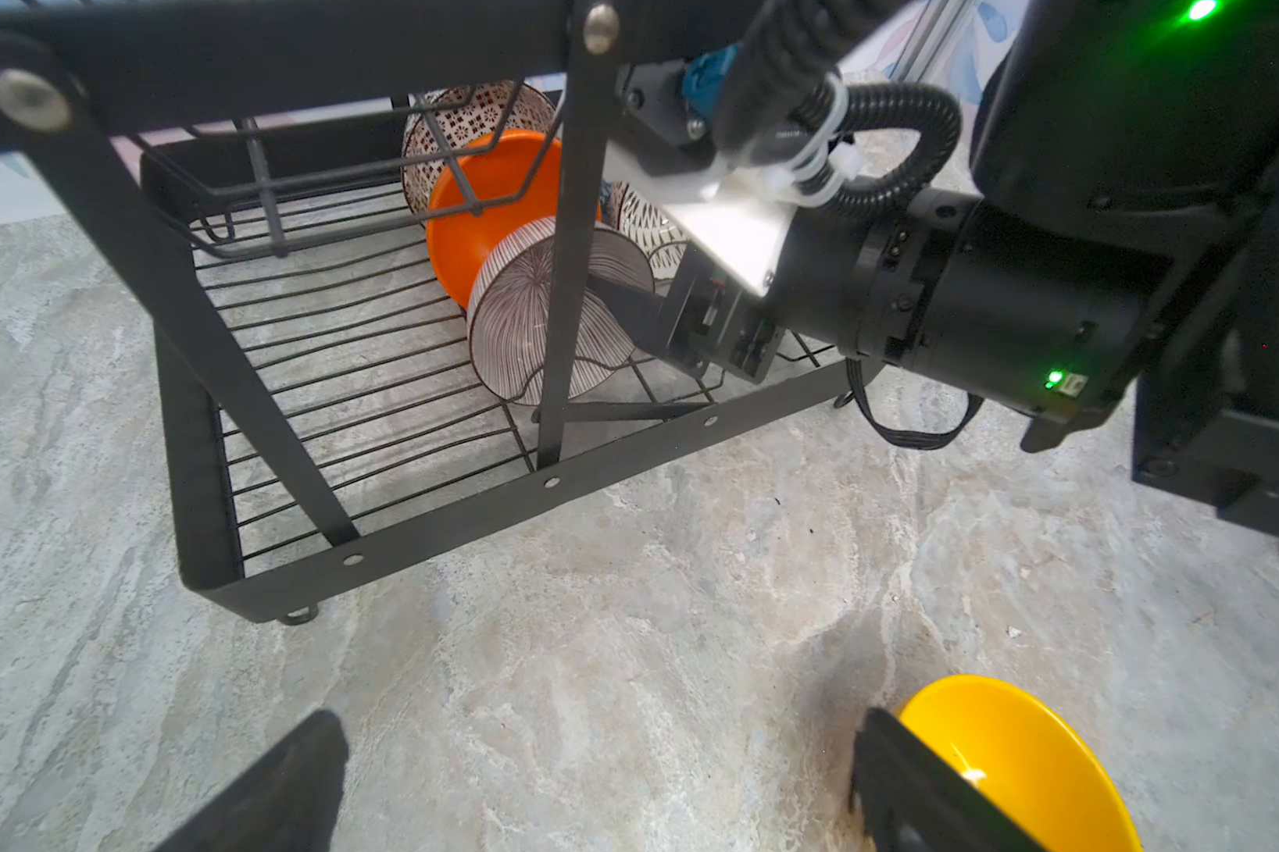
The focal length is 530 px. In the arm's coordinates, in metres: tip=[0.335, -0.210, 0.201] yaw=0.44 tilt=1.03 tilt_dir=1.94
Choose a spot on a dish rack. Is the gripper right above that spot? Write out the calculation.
Dish rack: pixel (349, 458)
Spot straight below the gripper: (550, 772)
Gap right in the picture ~ -0.126 m
Gap up in the picture ~ 0.150 m
Picture right, in the arm's axes = (cos(yaw), sin(yaw)) = (cos(0.44), sin(0.44)) = (0.905, 0.426)
Picture up, in the arm's axes = (-sin(yaw), cos(yaw)) = (-0.426, 0.905)
Move = gap right * picture right + gap up * picture up = -0.126 * (0.905, 0.426) + 0.150 * (-0.426, 0.905) = (-0.178, 0.082) m
Target = tip + move = (0.335, -0.210) + (-0.178, 0.082) = (0.157, -0.128) m
Distance to move = sqrt((-0.178)**2 + 0.082**2) = 0.196 m
Lined up (within 0.02 m)? 0.196 >= 0.02, so no
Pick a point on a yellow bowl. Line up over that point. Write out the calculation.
Yellow bowl: pixel (984, 725)
Spot straight below the gripper: (550, 772)
Gap right in the picture ~ 0.205 m
Gap up in the picture ~ 0.016 m
Picture right, in the arm's axes = (cos(yaw), sin(yaw)) = (cos(0.44), sin(0.44)) = (0.905, 0.426)
Picture up, in the arm's axes = (-sin(yaw), cos(yaw)) = (-0.426, 0.905)
Move = gap right * picture right + gap up * picture up = 0.205 * (0.905, 0.426) + 0.016 * (-0.426, 0.905) = (0.179, 0.102) m
Target = tip + move = (0.335, -0.210) + (0.179, 0.102) = (0.514, -0.108) m
Distance to move = sqrt(0.179**2 + 0.102**2) = 0.206 m
Lined up already (within 0.02 m)? 0.206 >= 0.02, so no
